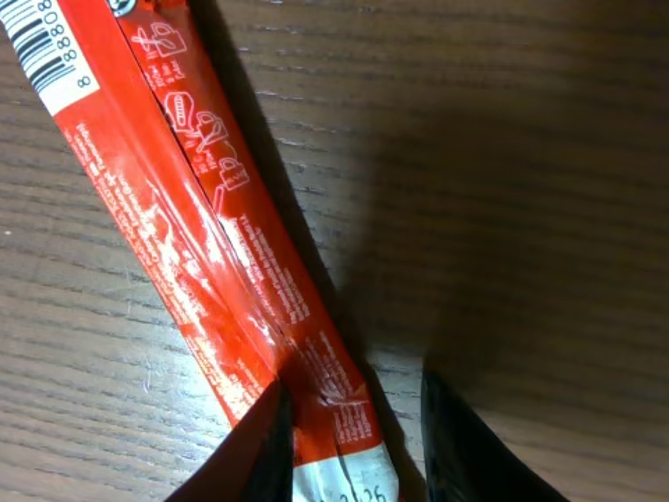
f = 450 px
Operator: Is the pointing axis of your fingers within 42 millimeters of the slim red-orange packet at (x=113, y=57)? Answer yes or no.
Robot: no
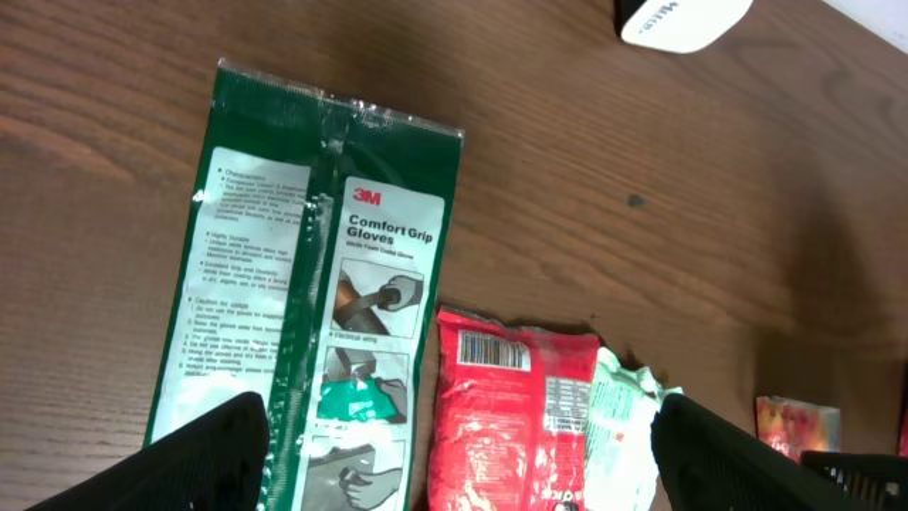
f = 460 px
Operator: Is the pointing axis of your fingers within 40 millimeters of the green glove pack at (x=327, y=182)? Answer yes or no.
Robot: no
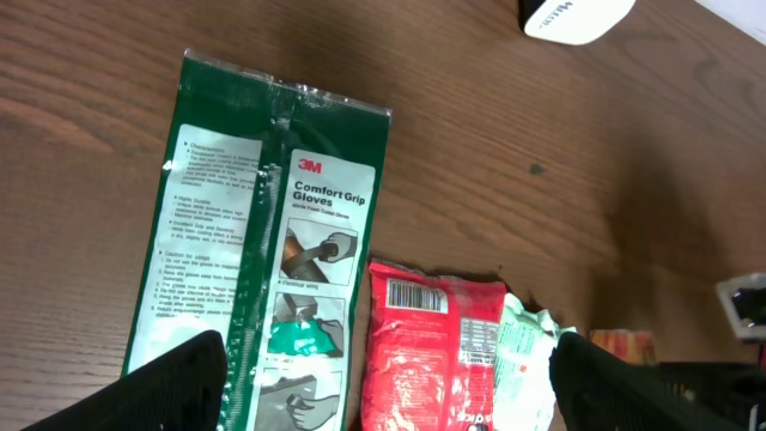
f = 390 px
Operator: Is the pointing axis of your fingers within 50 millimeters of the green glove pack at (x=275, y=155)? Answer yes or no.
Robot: no
